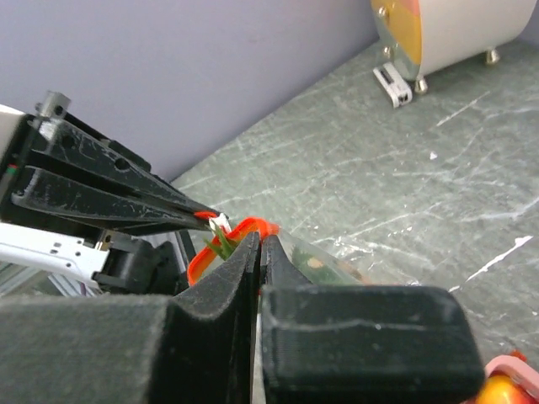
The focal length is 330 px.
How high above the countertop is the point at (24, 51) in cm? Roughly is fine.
34 cm
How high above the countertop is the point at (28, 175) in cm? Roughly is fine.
39 cm
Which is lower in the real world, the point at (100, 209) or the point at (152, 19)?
the point at (152, 19)
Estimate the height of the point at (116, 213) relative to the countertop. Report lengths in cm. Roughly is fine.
35 cm
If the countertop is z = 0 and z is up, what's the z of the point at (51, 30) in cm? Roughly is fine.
34 cm
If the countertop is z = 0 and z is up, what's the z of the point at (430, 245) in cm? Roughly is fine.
0 cm
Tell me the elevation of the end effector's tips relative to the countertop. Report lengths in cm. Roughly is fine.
35 cm
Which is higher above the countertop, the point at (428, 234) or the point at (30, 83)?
the point at (30, 83)
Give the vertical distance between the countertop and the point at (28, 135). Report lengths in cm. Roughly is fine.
40 cm
